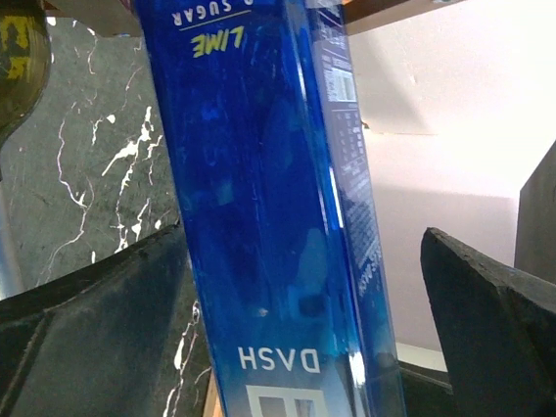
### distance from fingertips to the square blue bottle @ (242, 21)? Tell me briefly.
I'd put it at 2.9 in.

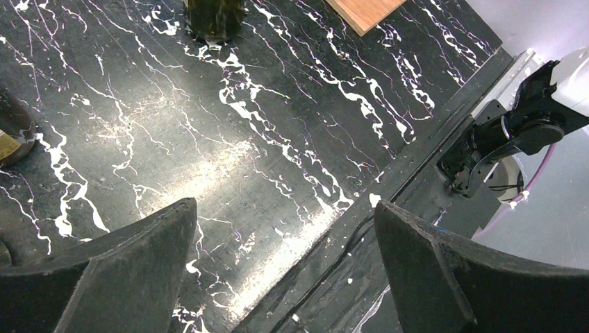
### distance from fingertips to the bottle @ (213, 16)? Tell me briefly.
I'd put it at 11.9 in.

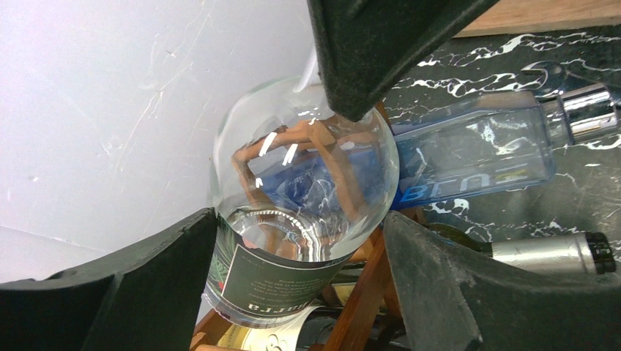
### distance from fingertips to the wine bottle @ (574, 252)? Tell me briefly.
I'd put it at 7.9 in.

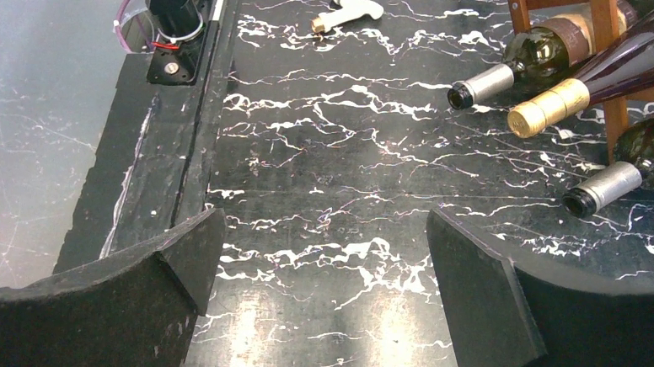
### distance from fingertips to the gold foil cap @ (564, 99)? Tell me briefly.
I'd put it at 10.5 in.

